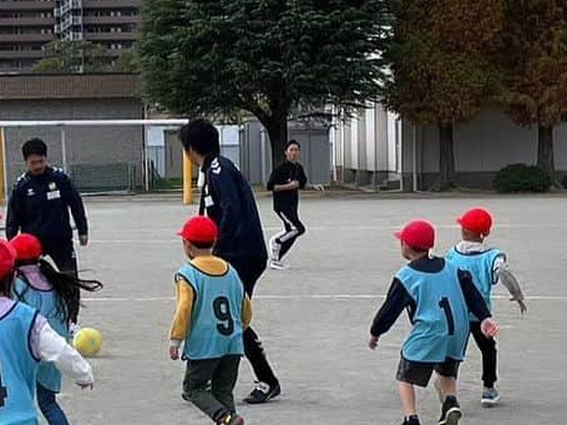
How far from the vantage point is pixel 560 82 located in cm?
4907

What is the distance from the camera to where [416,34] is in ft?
163

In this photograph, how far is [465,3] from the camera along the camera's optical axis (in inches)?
1918

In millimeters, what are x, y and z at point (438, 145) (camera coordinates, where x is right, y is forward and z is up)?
(5363, 53904, 2355)

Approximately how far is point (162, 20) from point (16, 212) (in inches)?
1465

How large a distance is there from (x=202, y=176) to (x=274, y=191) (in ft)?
39.0

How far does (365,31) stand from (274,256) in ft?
85.6

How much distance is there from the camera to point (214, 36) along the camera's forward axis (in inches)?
1884

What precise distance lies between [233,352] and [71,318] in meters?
1.05

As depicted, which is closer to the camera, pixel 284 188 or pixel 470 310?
pixel 470 310

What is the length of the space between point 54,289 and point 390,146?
4812 cm

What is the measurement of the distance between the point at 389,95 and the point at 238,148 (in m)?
14.2

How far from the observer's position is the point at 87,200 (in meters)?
47.4

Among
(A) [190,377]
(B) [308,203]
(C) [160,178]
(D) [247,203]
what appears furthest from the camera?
(C) [160,178]

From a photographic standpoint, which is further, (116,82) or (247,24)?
(116,82)

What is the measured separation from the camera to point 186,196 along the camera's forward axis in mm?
42217

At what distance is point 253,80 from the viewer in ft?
157

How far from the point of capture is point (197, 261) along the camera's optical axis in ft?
29.8

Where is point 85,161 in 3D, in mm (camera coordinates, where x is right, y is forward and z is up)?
(-7912, 60688, 2038)

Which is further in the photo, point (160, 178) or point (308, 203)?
point (160, 178)

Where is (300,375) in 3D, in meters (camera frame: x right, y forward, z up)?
(0.13, 12.05, -1.28)

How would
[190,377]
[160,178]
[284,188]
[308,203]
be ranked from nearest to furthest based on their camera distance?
[190,377]
[284,188]
[308,203]
[160,178]

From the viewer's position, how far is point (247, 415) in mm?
10315
